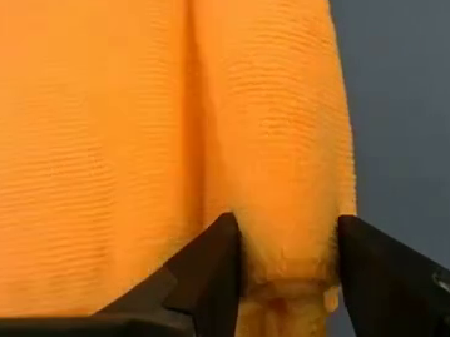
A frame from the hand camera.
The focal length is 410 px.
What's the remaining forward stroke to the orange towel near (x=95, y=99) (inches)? Approx. 0.9 in.
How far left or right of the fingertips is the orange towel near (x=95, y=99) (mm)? Left 56 mm.
